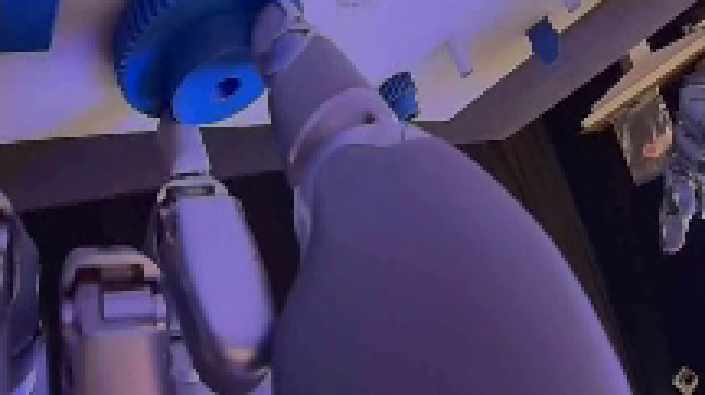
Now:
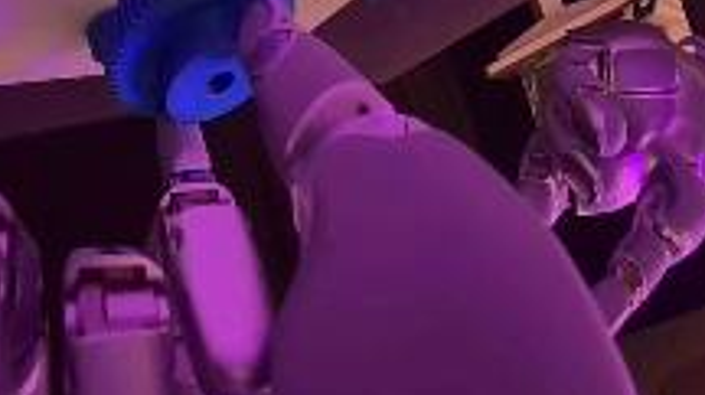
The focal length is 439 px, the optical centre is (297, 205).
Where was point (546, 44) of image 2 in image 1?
[638, 92]
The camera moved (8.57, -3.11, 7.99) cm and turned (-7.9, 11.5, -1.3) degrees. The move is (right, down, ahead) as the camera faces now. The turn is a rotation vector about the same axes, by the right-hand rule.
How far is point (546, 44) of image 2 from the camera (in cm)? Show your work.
Match in image 1: (638, 92)
Lens distortion: too large to triangulate
Depth ≈ 134.5 cm
